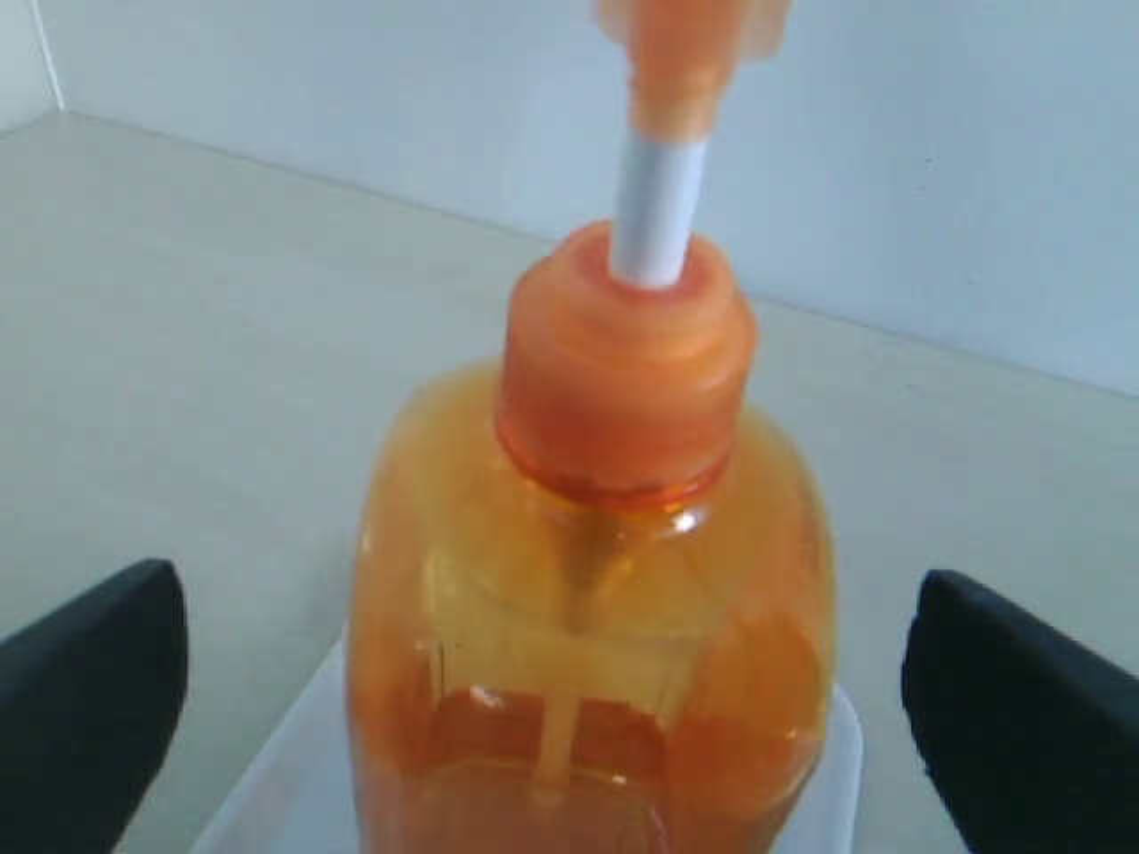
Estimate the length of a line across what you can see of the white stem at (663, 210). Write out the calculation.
True size ≈ 4.8 cm
Edge pixels: (617, 203), (693, 216)
Apparent size = √((693 - 617)² + (216 - 203)²) = 77 px
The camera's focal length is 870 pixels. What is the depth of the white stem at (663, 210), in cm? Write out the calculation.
Distance = focal length · true size / apparent size = 870 · 4.8 / 77 = 54.2 cm
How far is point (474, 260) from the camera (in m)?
0.583
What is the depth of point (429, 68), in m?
0.553
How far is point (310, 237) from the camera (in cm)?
59.0
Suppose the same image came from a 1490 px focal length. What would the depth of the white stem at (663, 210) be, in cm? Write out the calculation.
Distance = focal length · true size / apparent size = 1490 · 4.8 / 77 = 92.9 cm
